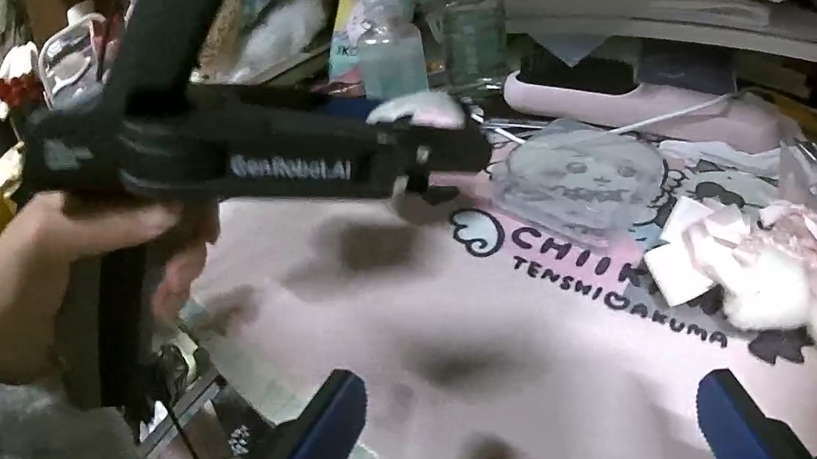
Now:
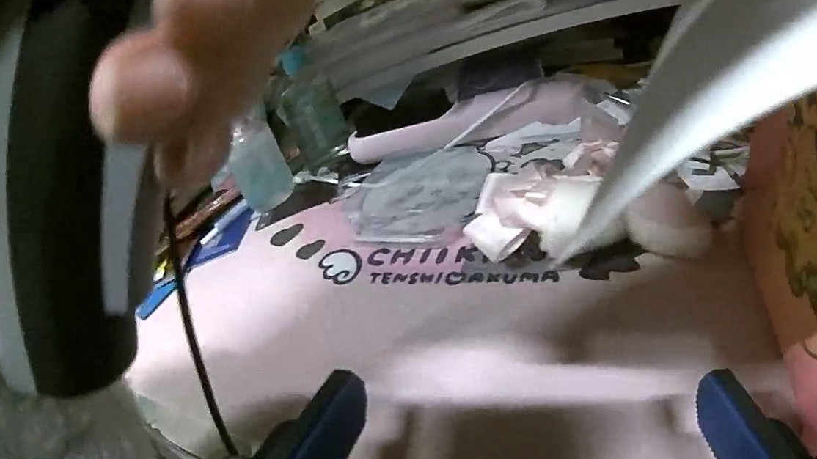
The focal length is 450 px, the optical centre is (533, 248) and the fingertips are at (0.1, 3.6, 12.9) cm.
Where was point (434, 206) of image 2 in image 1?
[597, 198]
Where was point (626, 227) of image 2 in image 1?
[808, 317]
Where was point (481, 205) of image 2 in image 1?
[670, 232]
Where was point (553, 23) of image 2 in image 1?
[770, 44]
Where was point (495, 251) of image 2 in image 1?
[679, 295]
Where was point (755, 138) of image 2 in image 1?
out of view
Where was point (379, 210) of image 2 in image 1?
[529, 176]
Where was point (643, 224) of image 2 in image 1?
out of view
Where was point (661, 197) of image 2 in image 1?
out of view
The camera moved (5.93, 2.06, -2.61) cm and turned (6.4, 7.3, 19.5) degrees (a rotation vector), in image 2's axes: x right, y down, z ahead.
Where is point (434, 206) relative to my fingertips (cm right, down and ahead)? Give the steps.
In image 1: (597, 198)
Lens distortion: small
Without the rotation = (597, 198) rotated by (-6.4, -7.3, -19.5) degrees = (528, 239)
Parallax in x = 528 − 434 = 94 px
Pixels from centre = 528 − 533 = -5 px
Depth = (focal length × move right − pixels from centre × move ahead) ÷ parallax = (450 × 5.93 − (-5) × (-2.61)) ÷ 94 = (2668.5 − 13.05) ÷ 94 = 2655.45 ÷ 94 = 28.2 cm
Right of the camera = (x − centre x) × depth ÷ focal length = (434 − 533) × 28.2 ÷ 450 = -6.2 cm
Down from the camera = (y − centre y) × depth ÷ focal length = (206 − 248) × 28.2 ÷ 450 = -2.6 cm
Offset = (right, down, depth) − fingertips = (-6.2, -2.6, 28.2) − (0.1, 3.6, 12.9) = (-6.3, -6.2, 15.3) cm
Would closing now pinch that exact spot? no
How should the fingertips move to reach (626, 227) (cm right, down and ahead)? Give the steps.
In image 1: (808, 317)
Lens distortion: too large to triangulate
Depth by eye ≈ 19.8 cm
Right of the camera = (x − centre x) × depth ÷ focal length = (626 − 533) × 19.8 ÷ 450 = 4.1 cm
Down from the camera = (y − centre y) × depth ÷ focal length = (227 − 248) × 19.8 ÷ 450 = -0.9 cm
Offset = (right, down, depth) − fingertips = (4.1, -0.9, 19.8) − (0.1, 3.6, 12.9) = (4.0, -4.5, 6.9) cm
Would closing now pinch that exact spot? no
